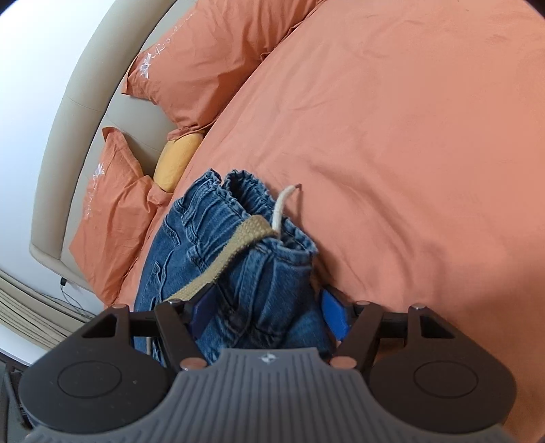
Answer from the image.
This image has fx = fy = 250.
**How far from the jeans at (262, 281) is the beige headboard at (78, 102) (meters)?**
1.132

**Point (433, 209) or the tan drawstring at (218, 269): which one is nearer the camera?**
point (433, 209)

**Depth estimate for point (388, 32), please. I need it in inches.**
7.3

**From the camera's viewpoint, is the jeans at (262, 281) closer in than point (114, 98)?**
Yep.

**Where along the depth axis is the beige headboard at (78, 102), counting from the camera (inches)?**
28.3

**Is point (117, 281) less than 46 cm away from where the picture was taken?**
Nope.

